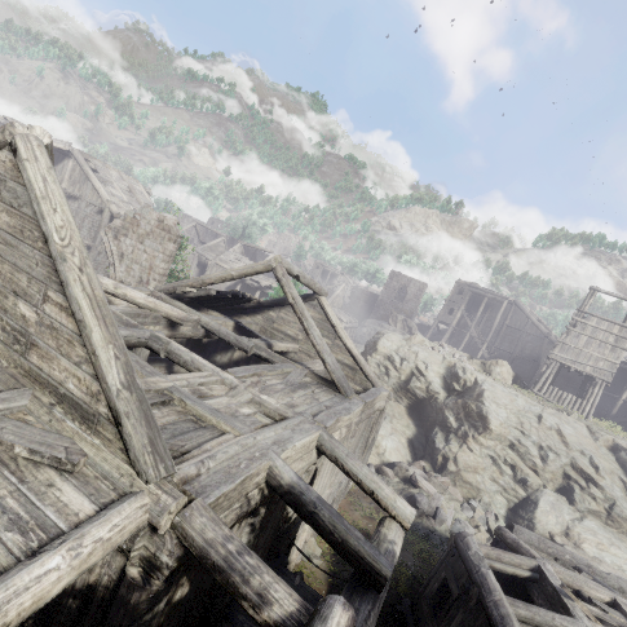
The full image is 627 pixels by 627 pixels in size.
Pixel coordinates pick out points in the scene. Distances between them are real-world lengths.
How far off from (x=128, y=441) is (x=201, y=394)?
3490 mm

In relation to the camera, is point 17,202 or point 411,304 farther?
point 411,304

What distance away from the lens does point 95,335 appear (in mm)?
4959

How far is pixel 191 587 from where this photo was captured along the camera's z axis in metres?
5.44

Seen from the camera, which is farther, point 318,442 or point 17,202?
point 318,442

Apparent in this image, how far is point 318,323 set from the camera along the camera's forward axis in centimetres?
1880

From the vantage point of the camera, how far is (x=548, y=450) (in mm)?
21637

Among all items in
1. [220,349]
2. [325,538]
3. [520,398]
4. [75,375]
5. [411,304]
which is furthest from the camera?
[411,304]

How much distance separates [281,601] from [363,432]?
11699 mm

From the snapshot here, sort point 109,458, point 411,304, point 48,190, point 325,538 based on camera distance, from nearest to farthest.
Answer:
point 109,458 → point 48,190 → point 325,538 → point 411,304

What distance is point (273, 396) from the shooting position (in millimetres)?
9932

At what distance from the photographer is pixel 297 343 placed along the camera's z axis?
1893cm

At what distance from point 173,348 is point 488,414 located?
18.1 metres

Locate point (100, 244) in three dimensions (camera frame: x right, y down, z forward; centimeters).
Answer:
(-1599, -506, 3018)

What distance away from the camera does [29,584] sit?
3.18 metres

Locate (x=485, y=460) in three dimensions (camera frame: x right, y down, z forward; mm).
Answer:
(8873, 7708, 21855)

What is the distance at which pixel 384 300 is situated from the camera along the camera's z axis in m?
67.6

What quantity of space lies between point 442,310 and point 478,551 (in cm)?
4523

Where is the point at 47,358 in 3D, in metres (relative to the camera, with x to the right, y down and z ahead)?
(-3.52, 0.61, 5.25)

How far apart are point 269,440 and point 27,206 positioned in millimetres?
5141

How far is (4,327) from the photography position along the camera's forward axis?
558cm

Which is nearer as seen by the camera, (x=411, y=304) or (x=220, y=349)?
(x=220, y=349)

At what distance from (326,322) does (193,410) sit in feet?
38.9
